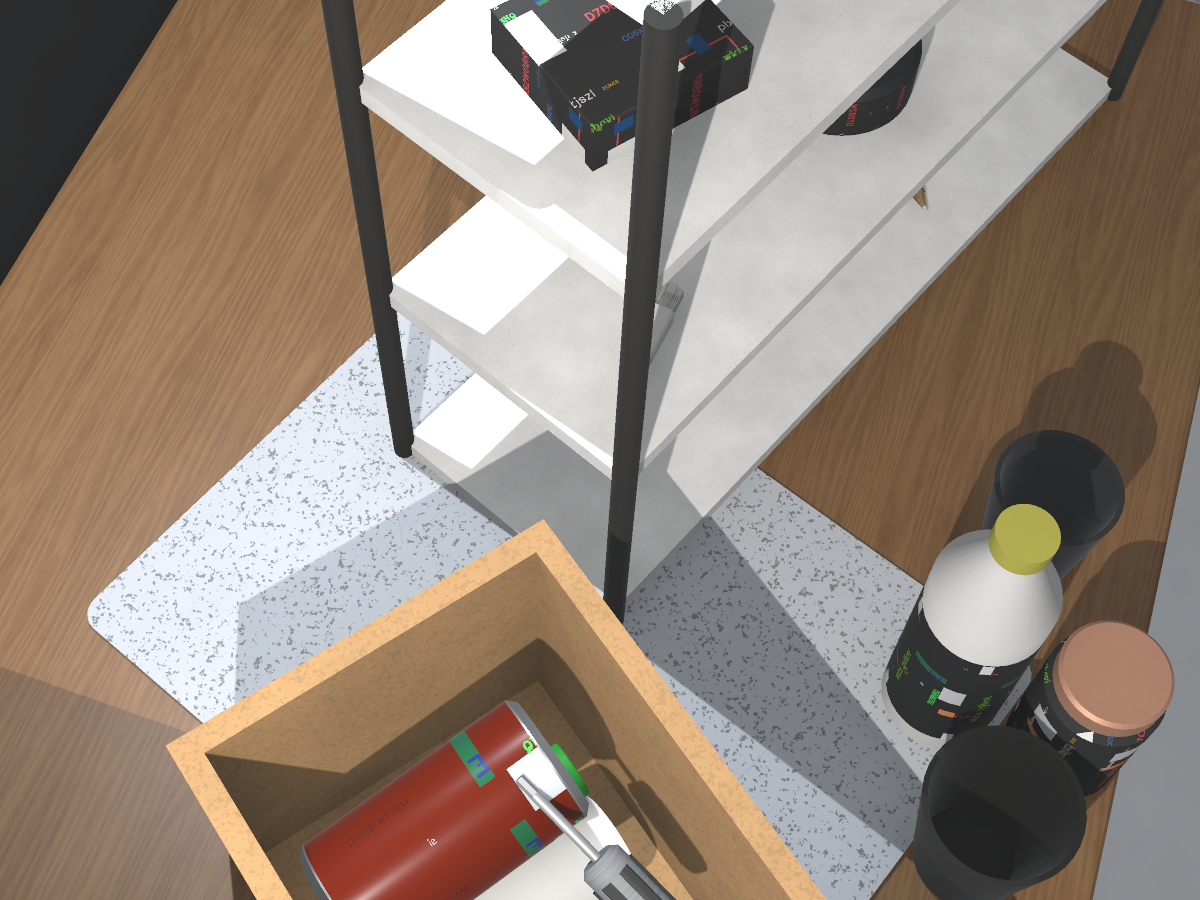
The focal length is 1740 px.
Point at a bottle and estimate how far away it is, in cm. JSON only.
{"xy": [975, 627], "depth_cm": 82.3}
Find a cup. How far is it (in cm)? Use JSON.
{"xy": [996, 815], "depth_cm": 92.7}
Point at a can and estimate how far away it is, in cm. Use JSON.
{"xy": [449, 818], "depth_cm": 77.4}
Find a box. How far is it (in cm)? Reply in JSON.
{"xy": [602, 67], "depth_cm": 71.2}
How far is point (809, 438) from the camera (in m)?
1.046
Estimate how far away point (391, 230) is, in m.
1.111
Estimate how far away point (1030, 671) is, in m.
0.975
